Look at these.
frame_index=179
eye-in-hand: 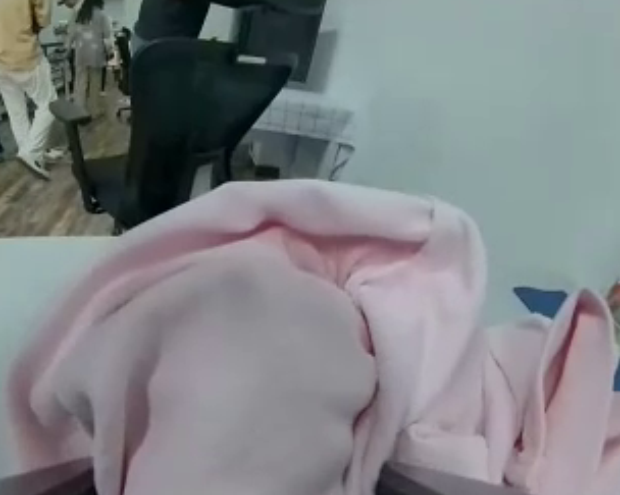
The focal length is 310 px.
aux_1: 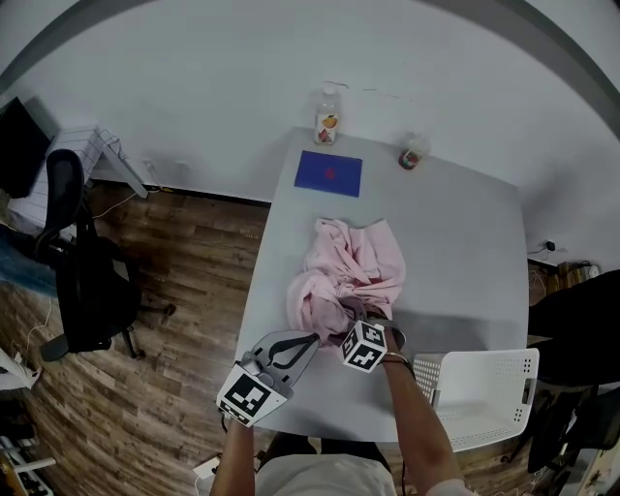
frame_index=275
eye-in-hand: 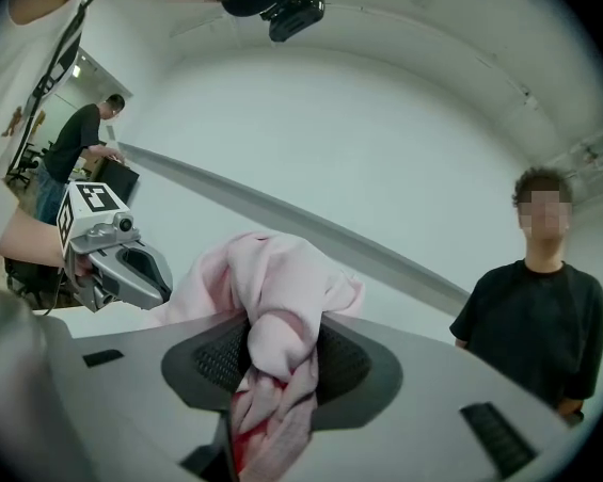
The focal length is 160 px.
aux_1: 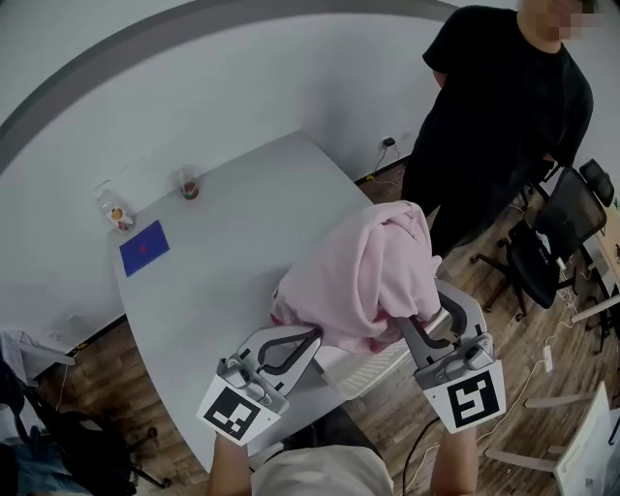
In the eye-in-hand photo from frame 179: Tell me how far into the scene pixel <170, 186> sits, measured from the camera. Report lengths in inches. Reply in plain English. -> Maybe 37.5 in.
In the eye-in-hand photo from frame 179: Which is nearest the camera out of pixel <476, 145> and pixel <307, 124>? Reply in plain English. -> That would be pixel <476, 145>.
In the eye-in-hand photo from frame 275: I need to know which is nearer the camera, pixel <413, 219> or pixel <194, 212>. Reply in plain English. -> Pixel <413, 219>.
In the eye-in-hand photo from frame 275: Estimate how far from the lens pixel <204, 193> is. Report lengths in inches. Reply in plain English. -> Somewhere near 39.9 in.
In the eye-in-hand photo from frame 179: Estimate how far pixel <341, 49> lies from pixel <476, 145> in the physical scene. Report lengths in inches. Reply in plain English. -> Looks like 45.3 in.
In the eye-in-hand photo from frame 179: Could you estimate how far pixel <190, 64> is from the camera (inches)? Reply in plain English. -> Roughly 25.8 in.
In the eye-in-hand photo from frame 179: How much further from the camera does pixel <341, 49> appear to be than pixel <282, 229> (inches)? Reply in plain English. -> About 58.9 in further away.
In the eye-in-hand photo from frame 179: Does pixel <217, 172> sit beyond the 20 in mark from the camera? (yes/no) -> Yes.
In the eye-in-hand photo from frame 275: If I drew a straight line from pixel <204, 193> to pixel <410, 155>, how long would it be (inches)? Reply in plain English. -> I get 53.1 in.
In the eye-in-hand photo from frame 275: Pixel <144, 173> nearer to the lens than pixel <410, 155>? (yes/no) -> No.
